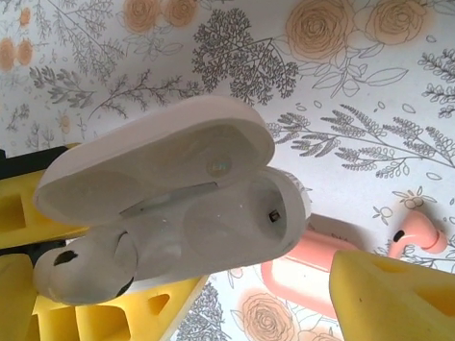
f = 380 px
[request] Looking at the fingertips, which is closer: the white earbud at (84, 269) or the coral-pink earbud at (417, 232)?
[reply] closer: the white earbud
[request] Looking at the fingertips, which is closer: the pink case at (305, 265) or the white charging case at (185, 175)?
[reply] closer: the white charging case
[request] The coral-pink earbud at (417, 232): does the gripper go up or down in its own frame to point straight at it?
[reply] down
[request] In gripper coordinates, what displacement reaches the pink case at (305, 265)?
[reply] right by 74 mm, then down by 93 mm, then forward by 92 mm
